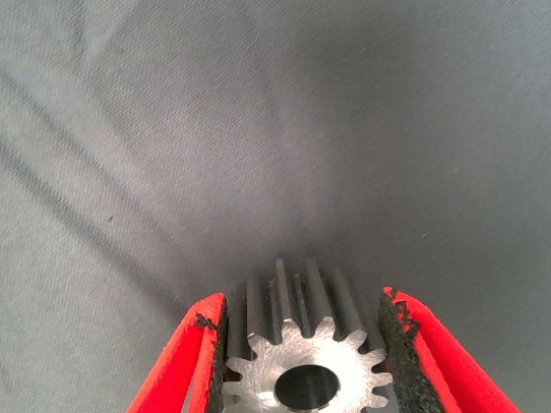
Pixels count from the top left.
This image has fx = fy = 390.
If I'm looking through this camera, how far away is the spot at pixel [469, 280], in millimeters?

122 mm.

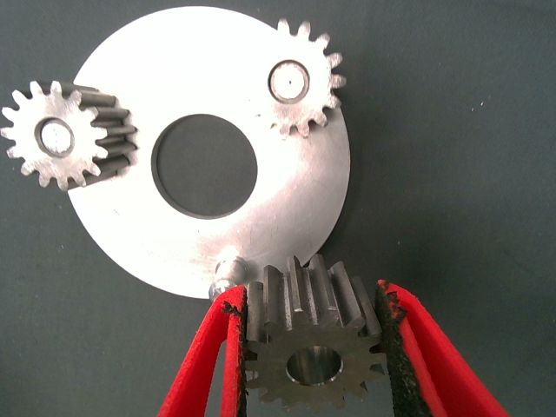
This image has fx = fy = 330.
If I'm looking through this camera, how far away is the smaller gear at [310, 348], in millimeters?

91 mm.

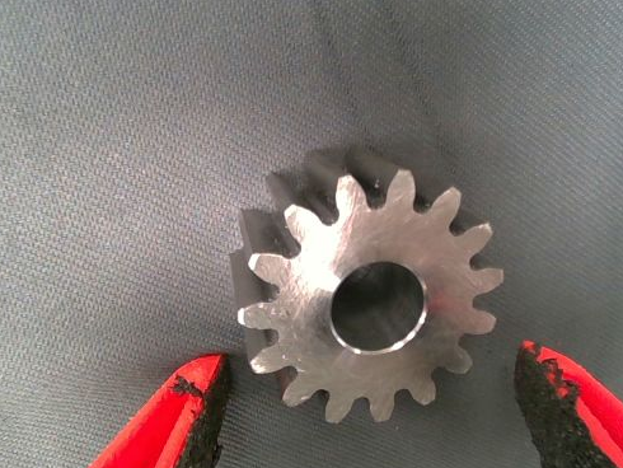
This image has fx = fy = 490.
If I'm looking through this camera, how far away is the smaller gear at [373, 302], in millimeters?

81 mm.

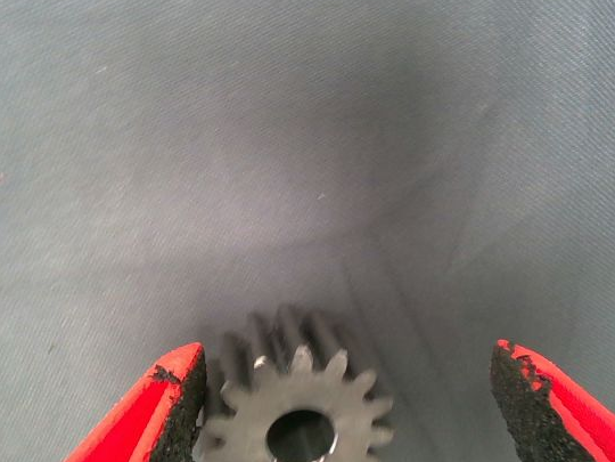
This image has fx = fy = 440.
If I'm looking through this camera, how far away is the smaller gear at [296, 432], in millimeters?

88 mm.

